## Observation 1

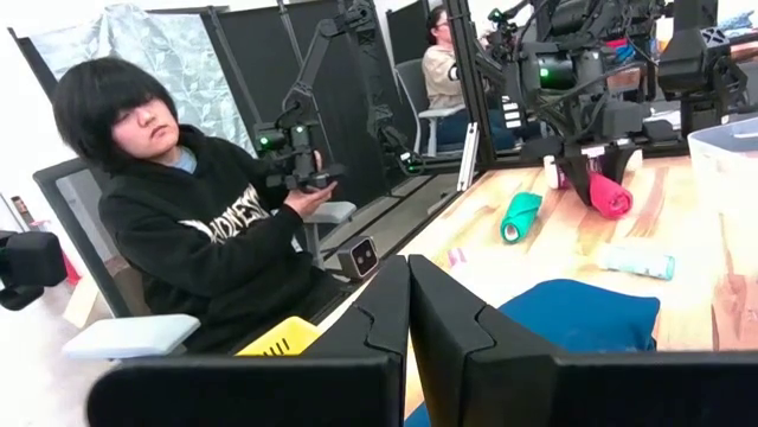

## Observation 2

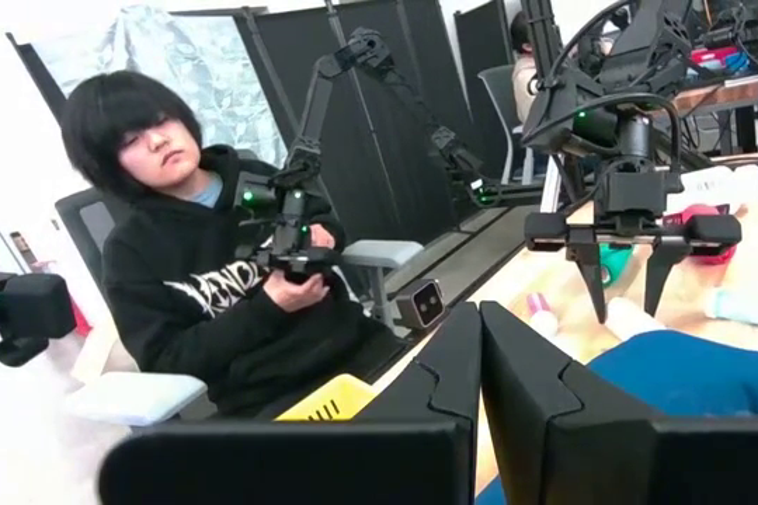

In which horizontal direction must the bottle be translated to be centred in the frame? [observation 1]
left
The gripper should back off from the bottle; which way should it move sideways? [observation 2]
left
